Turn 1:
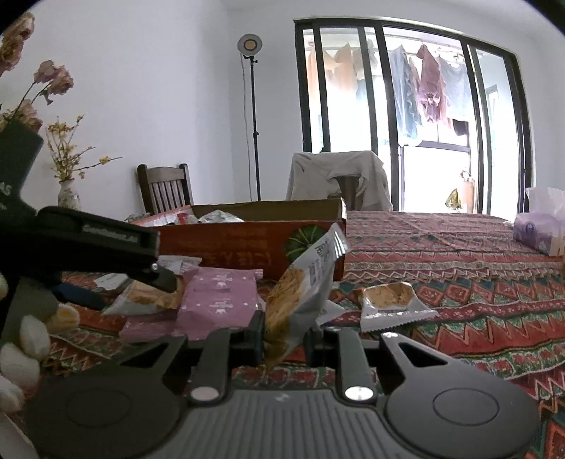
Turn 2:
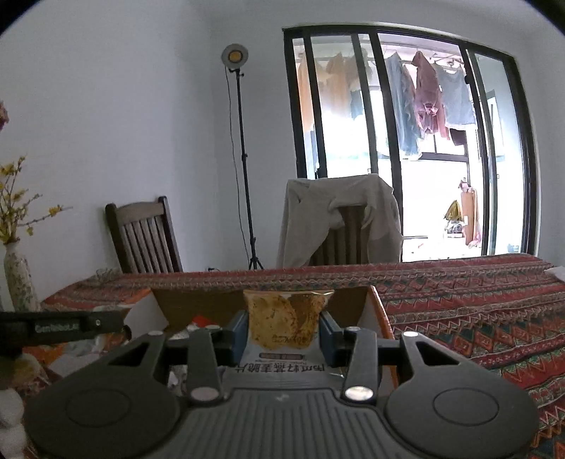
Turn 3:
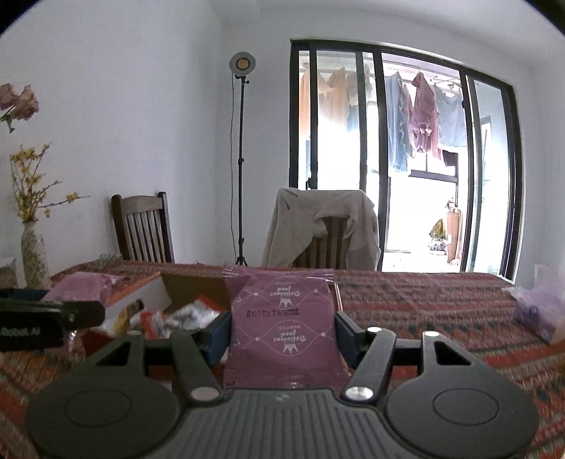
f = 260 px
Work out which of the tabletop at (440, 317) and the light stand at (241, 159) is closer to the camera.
The tabletop

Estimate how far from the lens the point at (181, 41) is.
110.2cm

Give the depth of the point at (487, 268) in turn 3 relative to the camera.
214.7cm

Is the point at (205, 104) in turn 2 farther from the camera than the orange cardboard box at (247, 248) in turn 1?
Yes

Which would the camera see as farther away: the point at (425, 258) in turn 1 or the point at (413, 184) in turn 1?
The point at (413, 184) in turn 1

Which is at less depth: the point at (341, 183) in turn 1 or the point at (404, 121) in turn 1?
The point at (341, 183) in turn 1

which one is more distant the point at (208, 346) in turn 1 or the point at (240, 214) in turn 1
The point at (240, 214) in turn 1

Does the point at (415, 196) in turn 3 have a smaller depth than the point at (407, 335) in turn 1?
No

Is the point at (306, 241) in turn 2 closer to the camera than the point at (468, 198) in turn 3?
Yes

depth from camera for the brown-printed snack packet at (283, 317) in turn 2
13.0cm

